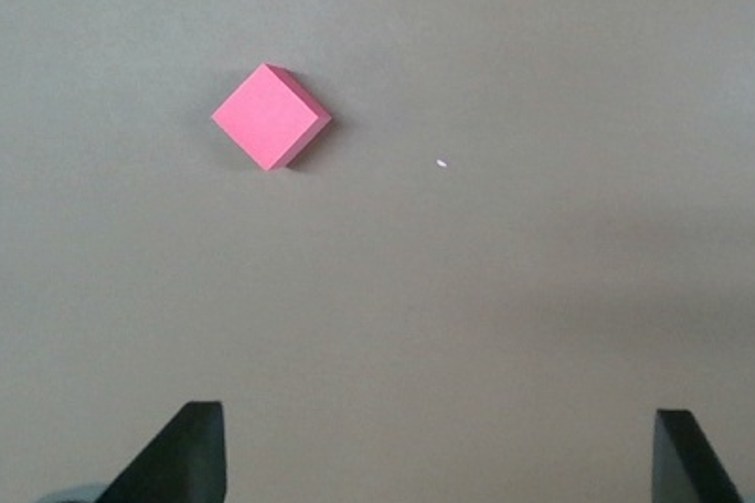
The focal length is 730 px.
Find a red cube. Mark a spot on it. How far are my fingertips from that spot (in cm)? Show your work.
Where the fingertips would meet: at (440, 446), depth: about 16.4 cm
Red cube: at (270, 115), depth: about 55.7 cm
Forward = object depth - fingertip depth = 55.7 - 16.4 = 39.3 cm
Right of the fingertips: about -15.4 cm
Down from the fingertips: about -10.4 cm
Straight-line distance = sqrt(forward^2 + right^2 + down^2) = sqrt(39.3^2 + (-15.4)^2 + (-10.4)^2) = 43.5 cm
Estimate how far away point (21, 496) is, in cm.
62.4
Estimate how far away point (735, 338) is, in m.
0.648
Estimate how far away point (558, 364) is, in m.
0.641
